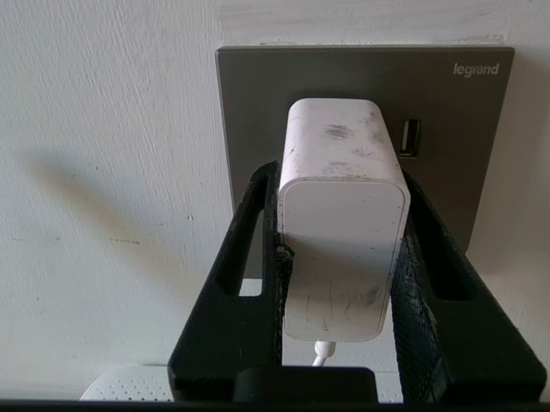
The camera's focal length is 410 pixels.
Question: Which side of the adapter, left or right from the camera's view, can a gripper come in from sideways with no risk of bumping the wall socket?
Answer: left

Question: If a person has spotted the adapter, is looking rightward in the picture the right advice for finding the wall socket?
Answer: yes

